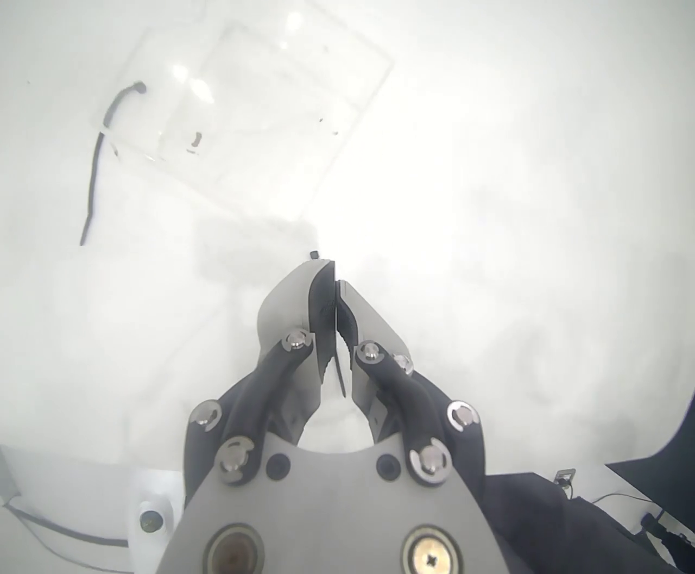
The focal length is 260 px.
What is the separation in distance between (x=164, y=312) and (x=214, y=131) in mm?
107

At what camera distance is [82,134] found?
0.425ft

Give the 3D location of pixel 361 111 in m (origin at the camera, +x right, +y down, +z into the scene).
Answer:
(0.014, -0.102, 0.149)

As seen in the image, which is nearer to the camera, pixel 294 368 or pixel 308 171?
pixel 294 368

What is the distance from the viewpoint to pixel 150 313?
5.88 inches

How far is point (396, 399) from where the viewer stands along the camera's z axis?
7.1cm

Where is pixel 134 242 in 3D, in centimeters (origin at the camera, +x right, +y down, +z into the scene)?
(-11.5, -2.5, 14.2)

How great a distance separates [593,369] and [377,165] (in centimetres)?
24.8

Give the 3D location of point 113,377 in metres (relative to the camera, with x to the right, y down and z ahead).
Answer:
(-0.137, 0.055, 0.151)

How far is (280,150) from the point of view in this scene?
0.480 ft

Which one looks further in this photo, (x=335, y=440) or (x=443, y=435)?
(x=335, y=440)

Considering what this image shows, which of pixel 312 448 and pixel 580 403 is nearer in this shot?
pixel 312 448

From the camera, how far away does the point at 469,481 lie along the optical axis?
0.194 ft

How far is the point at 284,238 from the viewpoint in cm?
15.4

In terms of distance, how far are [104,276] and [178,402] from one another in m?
0.09

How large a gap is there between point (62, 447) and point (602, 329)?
0.41 metres

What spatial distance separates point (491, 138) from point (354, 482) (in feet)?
0.66

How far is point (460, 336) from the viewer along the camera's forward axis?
18.2 centimetres

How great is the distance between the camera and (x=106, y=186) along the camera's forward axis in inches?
5.34

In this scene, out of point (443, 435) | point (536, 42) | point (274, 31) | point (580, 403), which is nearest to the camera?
point (443, 435)

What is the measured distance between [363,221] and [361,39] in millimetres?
104

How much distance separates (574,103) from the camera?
16.9 centimetres

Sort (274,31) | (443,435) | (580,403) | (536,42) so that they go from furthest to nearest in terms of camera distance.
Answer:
1. (580,403)
2. (536,42)
3. (274,31)
4. (443,435)
